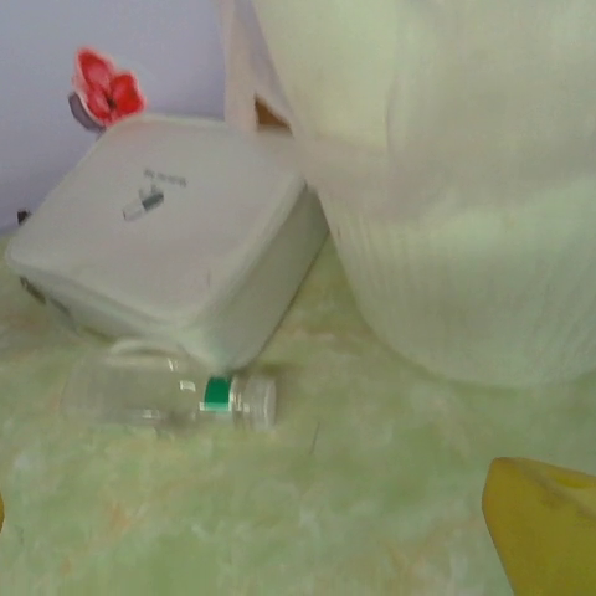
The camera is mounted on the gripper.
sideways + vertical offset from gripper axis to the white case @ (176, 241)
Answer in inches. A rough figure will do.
Shift 2in to the left and 2in down.

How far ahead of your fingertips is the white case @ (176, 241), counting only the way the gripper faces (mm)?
302mm in the pointing direction.

